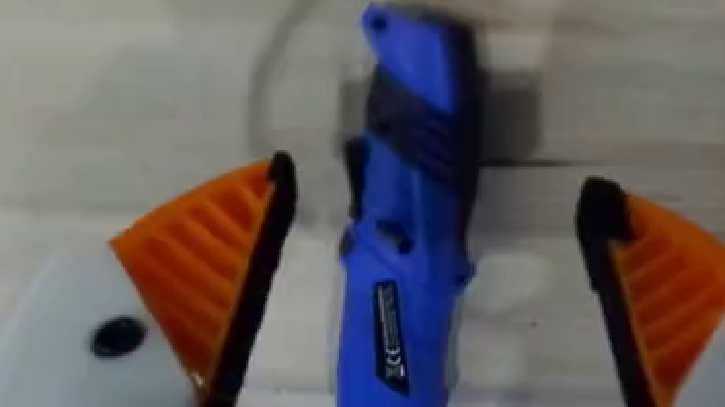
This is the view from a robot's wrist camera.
Q1. Camera-to-screwdriver at <408, 205> range, in cm?
A1. 27.6

Q2. What is the depth value of the spot at pixel <361, 139>, in cm?
A2. 28.3

Q3. How far away from the viewer does the spot at pixel <394, 98> sit, in cm?
A3. 26.8

Q4. depth from camera for the spot at pixel <6, 137>
Give it in cm.
A4. 33.3

Q5. Is the gap between the camera and the spot at pixel <410, 189> smaller than 60 cm?
A5. Yes.

